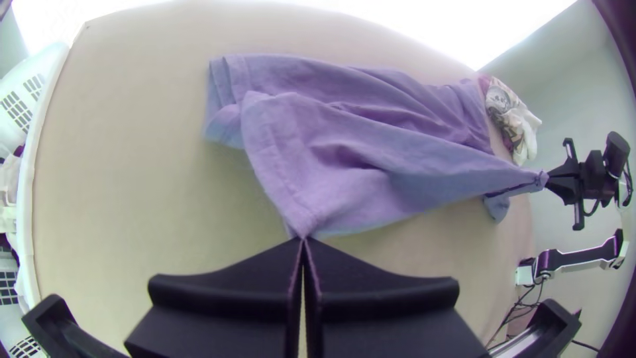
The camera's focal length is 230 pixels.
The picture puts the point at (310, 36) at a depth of 29.9cm.
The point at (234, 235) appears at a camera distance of 19.8cm.
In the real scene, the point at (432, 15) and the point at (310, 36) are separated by 64.6cm, point to point.
